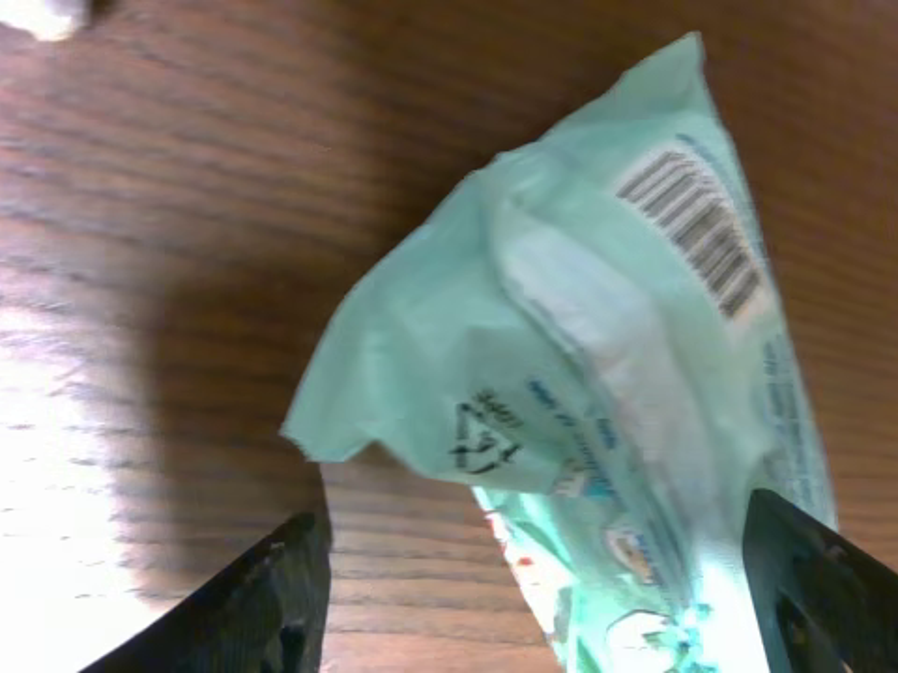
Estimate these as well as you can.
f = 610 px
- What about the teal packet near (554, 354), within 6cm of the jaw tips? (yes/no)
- Yes.
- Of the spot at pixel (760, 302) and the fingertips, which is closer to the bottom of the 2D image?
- The fingertips.
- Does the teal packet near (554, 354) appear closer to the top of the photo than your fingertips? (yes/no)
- Yes.
